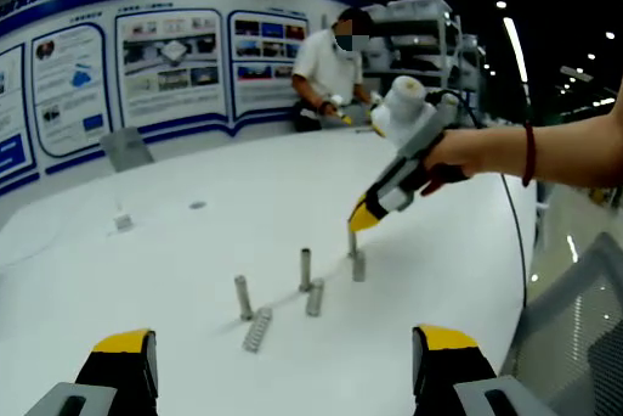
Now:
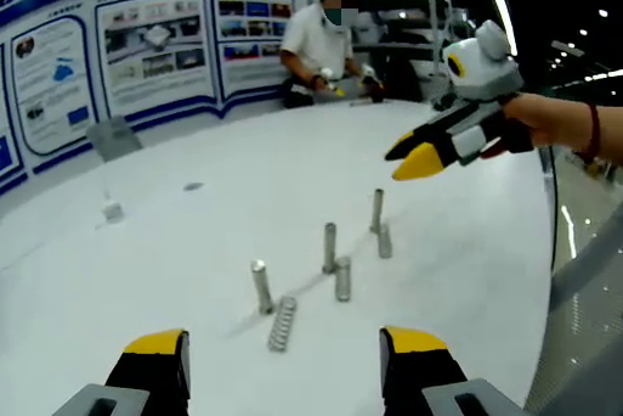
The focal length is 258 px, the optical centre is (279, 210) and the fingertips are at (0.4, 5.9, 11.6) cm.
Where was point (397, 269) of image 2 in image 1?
[368, 291]
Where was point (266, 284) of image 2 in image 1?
[247, 295]
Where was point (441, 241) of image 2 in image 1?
[413, 268]
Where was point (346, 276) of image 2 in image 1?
[318, 295]
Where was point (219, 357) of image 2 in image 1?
[201, 352]
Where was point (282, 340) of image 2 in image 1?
[256, 343]
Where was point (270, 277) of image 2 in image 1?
[250, 290]
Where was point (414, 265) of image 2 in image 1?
[384, 289]
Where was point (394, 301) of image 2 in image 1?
[359, 318]
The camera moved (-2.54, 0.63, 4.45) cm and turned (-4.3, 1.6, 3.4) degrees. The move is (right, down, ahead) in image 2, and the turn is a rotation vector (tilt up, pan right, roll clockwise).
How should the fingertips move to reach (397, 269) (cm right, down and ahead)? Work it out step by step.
Same point in image 1: (368, 291)
Lens distortion: too large to triangulate
Depth ≈ 25.9 cm
Right of the camera ≈ 13.1 cm
Down from the camera ≈ 6.5 cm
From the fingertips = (right, down, depth) - fingertips = (13.1, 6.5, 25.9) - (0.4, 5.9, 11.6) = (12.7, 0.6, 14.3) cm
Between the fingers? no
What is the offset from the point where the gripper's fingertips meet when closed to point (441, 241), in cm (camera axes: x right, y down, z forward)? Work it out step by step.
Same point in image 1: (413, 268)
Lens distortion: too large to triangulate
Depth ≈ 28.6 cm
Right of the camera ≈ 21.0 cm
Down from the camera ≈ 4.0 cm
From the fingertips = (right, down, depth) - fingertips = (21.0, 4.0, 28.6) - (0.4, 5.9, 11.6) = (20.6, -1.9, 17.0) cm
Between the fingers? no
